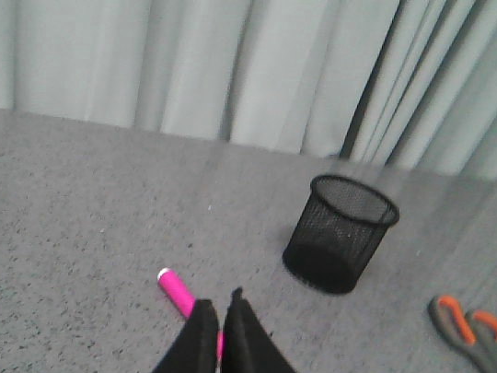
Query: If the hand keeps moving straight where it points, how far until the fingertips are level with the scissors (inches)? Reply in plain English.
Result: 11.3 inches from the fingertips.
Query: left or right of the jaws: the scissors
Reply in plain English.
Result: I'm going with right.
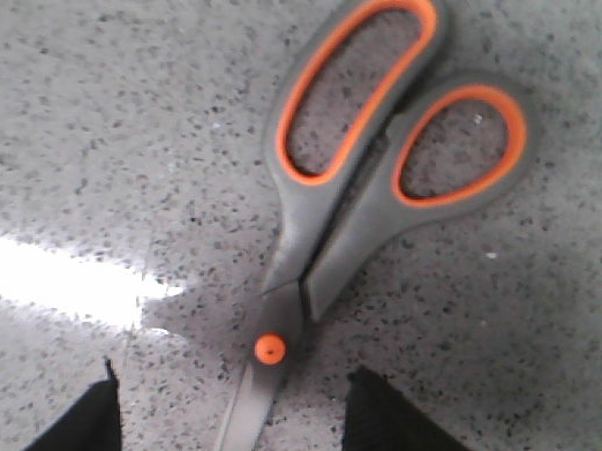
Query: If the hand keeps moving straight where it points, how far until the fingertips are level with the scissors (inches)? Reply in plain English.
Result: 2.9 inches from the fingertips.
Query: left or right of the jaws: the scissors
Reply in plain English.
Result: I'm going with right.
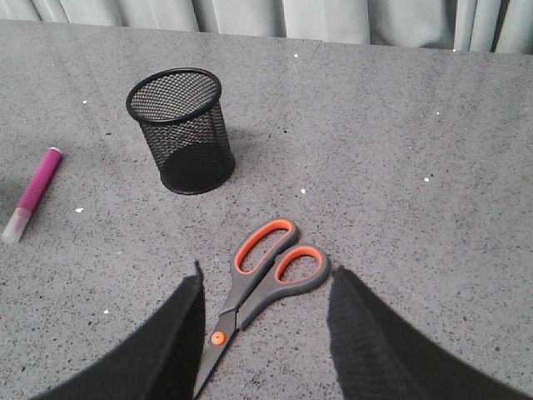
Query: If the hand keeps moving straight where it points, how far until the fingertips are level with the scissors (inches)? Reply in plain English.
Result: 7.2 inches from the fingertips.
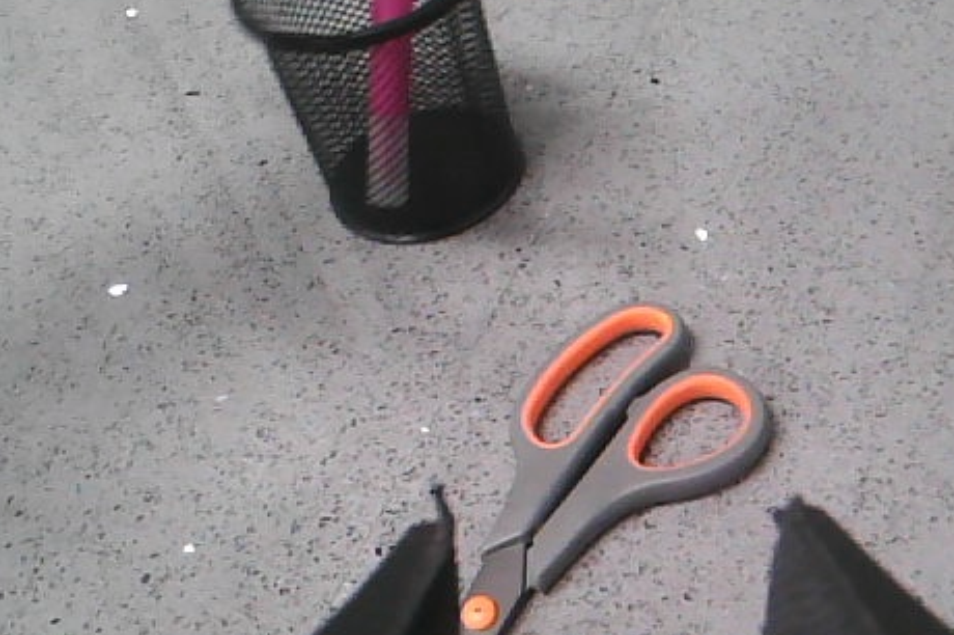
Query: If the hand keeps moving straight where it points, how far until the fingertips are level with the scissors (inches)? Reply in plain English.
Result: 6.9 inches from the fingertips.
